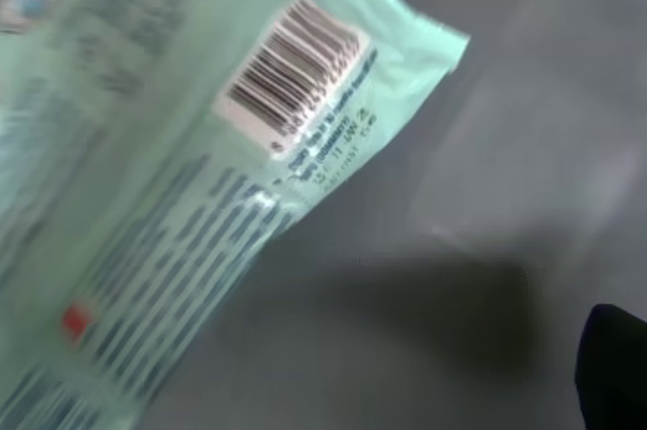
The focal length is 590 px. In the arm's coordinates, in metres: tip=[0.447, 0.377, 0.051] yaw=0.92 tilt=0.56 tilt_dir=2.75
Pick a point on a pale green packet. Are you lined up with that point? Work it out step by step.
Pale green packet: pixel (209, 65)
Spot straight below the gripper: (275, 308)
Gap right in the picture ~ -0.011 m
Gap up in the picture ~ 0.048 m
Picture right, in the arm's axes = (cos(yaw), sin(yaw)) = (cos(0.92), sin(0.92)) = (0.606, 0.796)
Picture up, in the arm's axes = (-sin(yaw), cos(yaw)) = (-0.796, 0.606)
Move = gap right * picture right + gap up * picture up = -0.011 * (0.606, 0.796) + 0.048 * (-0.796, 0.606) = (-0.045, 0.020) m
New position = tip + move = (0.447, 0.377) + (-0.045, 0.020) = (0.402, 0.397) m
Length of the move = sqrt((-0.045)**2 + 0.020**2) = 0.049 m
Lined up (within 0.02 m)? 0.049 >= 0.02, so no
